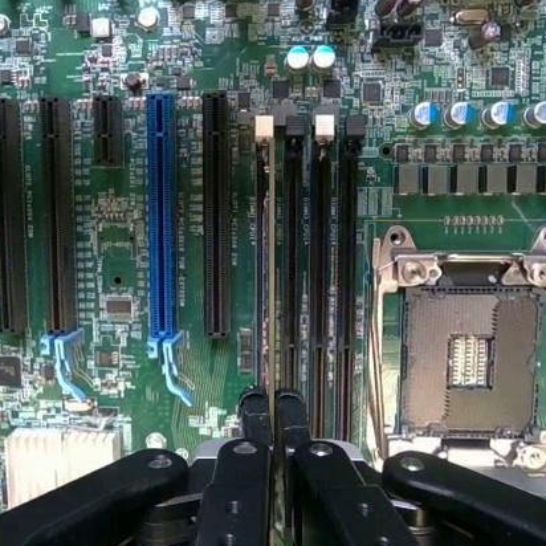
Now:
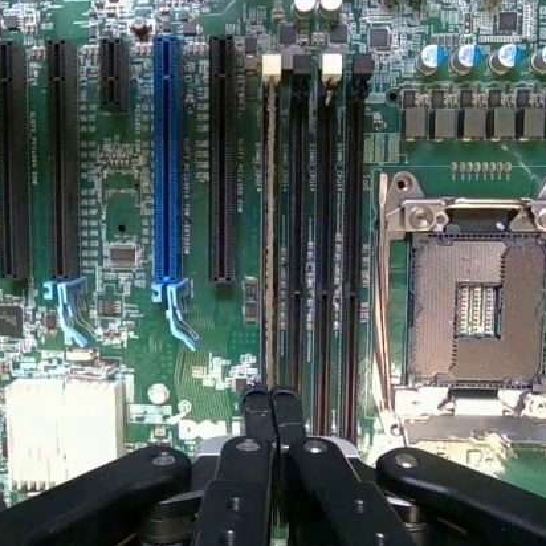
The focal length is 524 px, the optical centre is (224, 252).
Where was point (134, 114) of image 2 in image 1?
[128, 168]
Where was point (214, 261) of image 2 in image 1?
[209, 313]
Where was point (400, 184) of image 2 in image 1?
[394, 238]
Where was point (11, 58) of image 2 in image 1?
[5, 116]
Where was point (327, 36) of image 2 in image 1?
[321, 91]
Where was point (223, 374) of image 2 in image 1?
[219, 423]
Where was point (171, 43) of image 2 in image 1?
[164, 100]
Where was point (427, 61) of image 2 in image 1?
[420, 119]
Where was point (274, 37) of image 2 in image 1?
[268, 92]
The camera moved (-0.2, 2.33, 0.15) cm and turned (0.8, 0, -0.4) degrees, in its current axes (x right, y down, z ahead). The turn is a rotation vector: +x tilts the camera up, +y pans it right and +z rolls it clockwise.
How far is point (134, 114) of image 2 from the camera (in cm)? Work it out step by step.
Same point in image 1: (128, 168)
Lens distortion: small
With the camera's turn undone = (128, 168) rotated by (-0.8, 0, 0.4) degrees = (129, 175)
Parallax in y = 175 − 114 = 61 px
Pixels from centre = 175 − 252 = -77 px
Depth = (focal length × move down − pixels from centre × move ahead) / parallax = (524 × 2.33 − (-77) × 0.15) / 61 = (1220.92 − (-11.55)) / 61 = 1232.47 / 61 = 20.2 cm
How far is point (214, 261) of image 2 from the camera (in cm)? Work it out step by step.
Same point in image 1: (209, 313)
Lens distortion: small
With the camera's turn undone = (209, 313) rotated by (-0.8, 0, 0.4) degrees = (209, 320)
Parallax in y = 320 − 261 = 59 px
Pixels from centre = 320 − 252 = 68 px
Depth = (focal length × move down − pixels from centre × move ahead) / parallax = (524 × 2.33 − 68 × 0.15) / 59 = (1220.92 − 10.2) / 59 = 1210.72 / 59 = 20.5 cm
